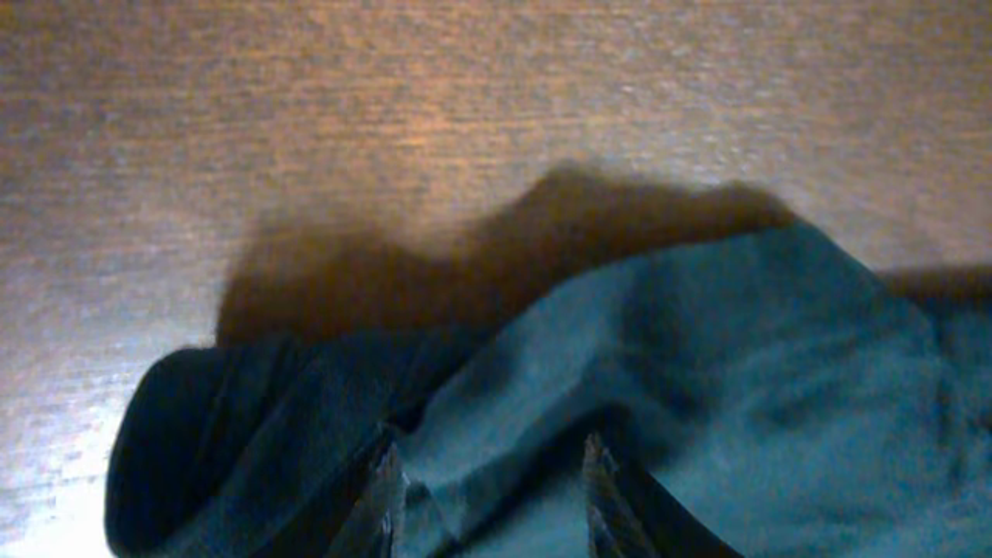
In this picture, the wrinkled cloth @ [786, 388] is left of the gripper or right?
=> right
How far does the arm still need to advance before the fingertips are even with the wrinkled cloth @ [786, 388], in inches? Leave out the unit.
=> 0.9
